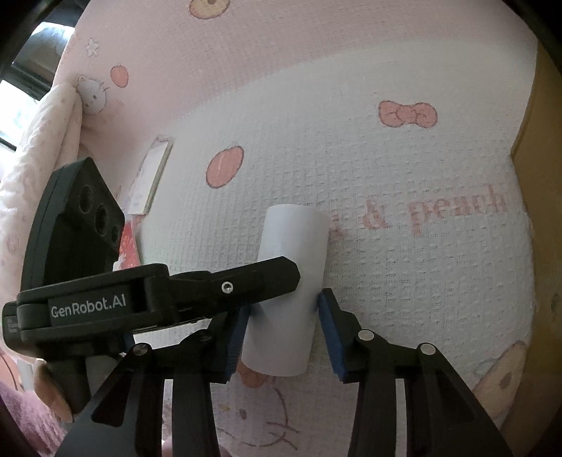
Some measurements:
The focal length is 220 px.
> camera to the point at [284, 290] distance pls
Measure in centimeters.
approximately 9.8 cm
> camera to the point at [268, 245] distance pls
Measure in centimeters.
approximately 11.5 cm
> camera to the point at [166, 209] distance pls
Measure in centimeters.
approximately 25.8 cm
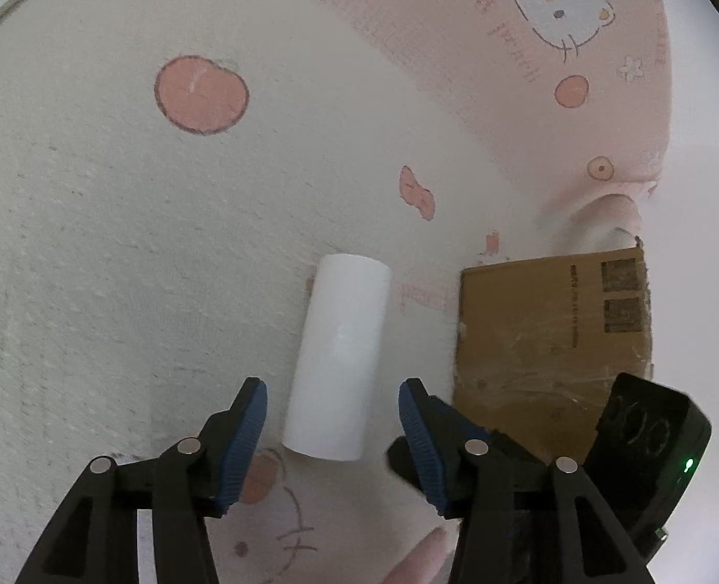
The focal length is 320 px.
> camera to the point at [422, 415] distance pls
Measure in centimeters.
approximately 9.1 cm
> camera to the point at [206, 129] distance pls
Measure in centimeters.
approximately 12.4 cm
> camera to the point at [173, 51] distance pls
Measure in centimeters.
approximately 10.6 cm
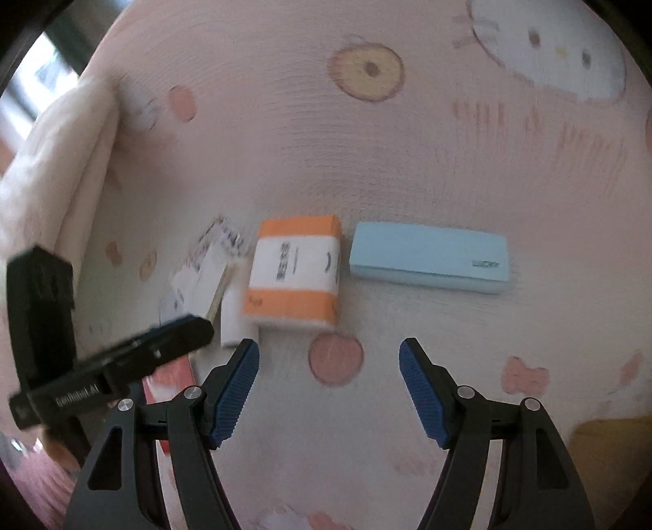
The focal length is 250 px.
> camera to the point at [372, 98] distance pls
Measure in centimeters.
approximately 18.5 cm
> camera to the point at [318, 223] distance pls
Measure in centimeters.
approximately 25.4 cm
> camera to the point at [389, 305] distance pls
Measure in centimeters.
approximately 24.9 cm
